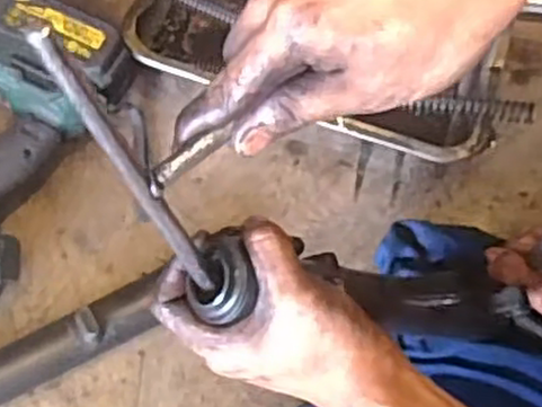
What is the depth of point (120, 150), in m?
0.333
